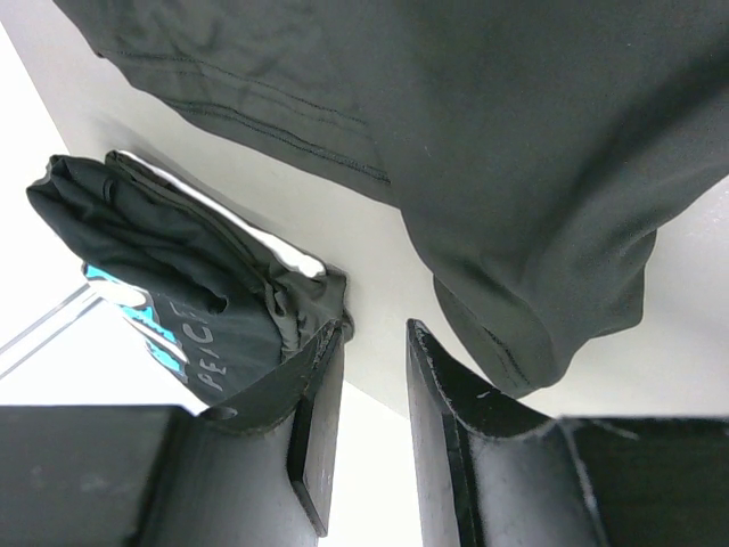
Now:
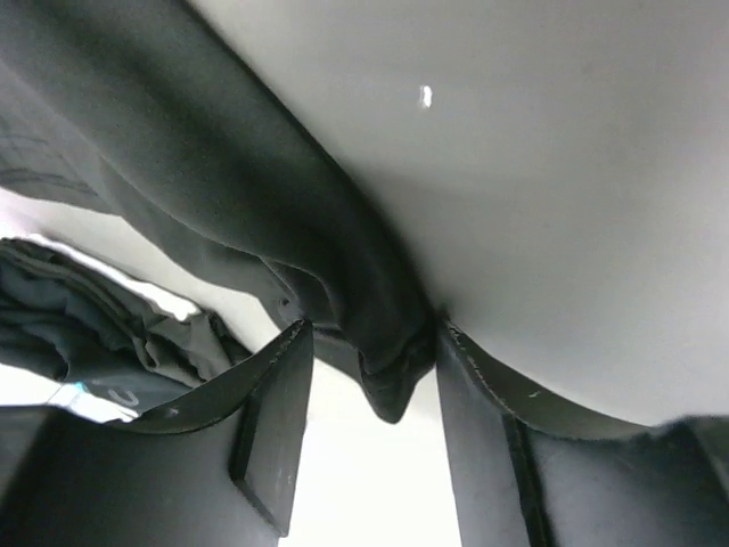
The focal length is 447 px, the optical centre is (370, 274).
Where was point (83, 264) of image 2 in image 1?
[194, 198]
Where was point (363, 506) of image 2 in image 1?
[371, 463]
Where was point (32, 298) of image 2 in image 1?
[152, 222]
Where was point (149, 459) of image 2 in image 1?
on the gripper
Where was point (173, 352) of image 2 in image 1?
[292, 304]
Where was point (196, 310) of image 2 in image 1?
[323, 270]
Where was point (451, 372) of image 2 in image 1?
on the gripper
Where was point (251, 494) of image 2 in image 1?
on the gripper
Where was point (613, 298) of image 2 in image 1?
out of view
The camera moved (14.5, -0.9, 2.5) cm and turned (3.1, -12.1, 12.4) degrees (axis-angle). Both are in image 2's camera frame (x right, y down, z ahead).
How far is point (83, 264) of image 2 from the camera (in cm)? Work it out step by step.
Same point in image 1: (194, 198)
Lens distortion: small
Corrected for the turn = (194, 198) rotated by (-3.1, 12.1, -12.4) degrees = (287, 253)
Disparity in x = 287 - 83 = 204 px
Pixels from centre = 287 - 370 = -83 px
Depth = (focal length * move right - pixels from centre * move ahead) / disparity = (447 * 14.5 - (-83) * 2.5) / 204 = (6481.5 - (-207.5)) / 204 = 6689 / 204 = 32.8 cm
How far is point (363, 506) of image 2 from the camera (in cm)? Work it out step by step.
Same point in image 1: (371, 463)
Lens distortion: small
Corrected for the turn = (371, 463) rotated by (-3.1, 12.1, -12.4) degrees = (514, 484)
Disparity in x = 514 - 363 = 151 px
Pixels from centre = 514 - 370 = 144 px
Depth = (focal length * move right - pixels from centre * move ahead) / disparity = (447 * 14.5 - 144 * 2.5) / 151 = (6481.5 - 360) / 151 = 6121.5 / 151 = 40.5 cm
